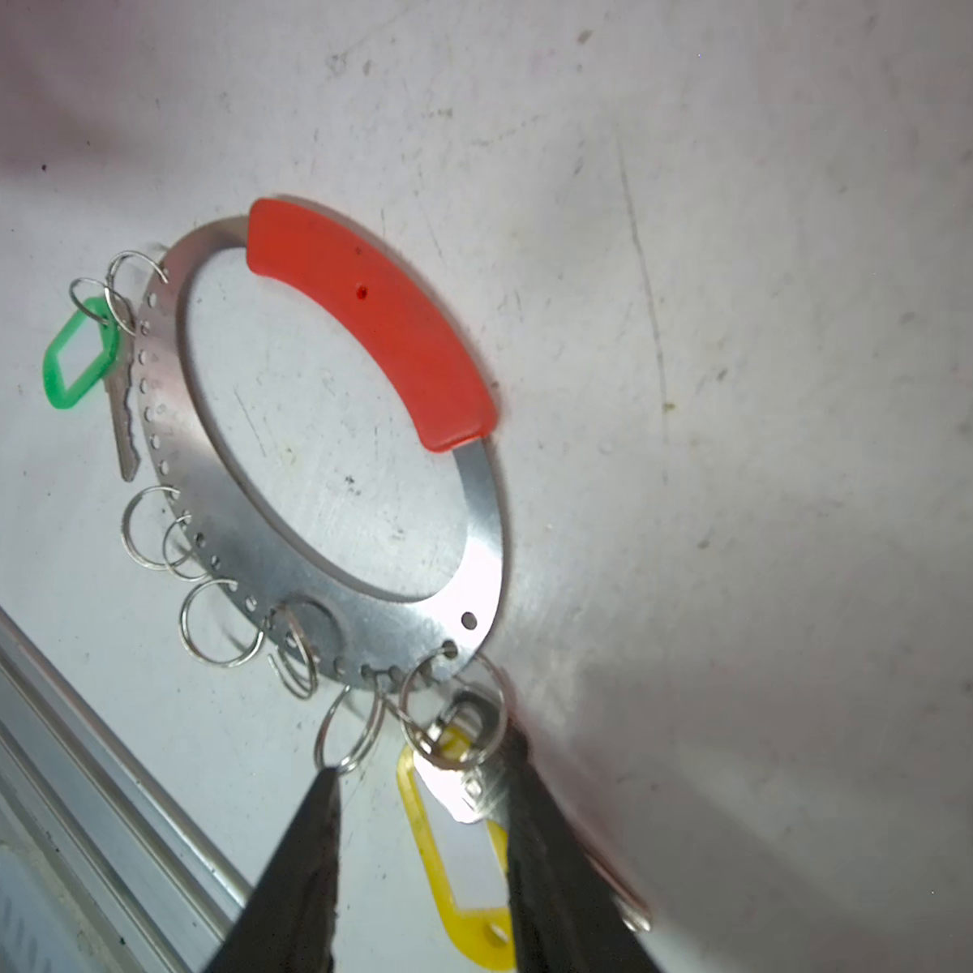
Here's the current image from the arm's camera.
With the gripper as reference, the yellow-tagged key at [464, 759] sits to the right.
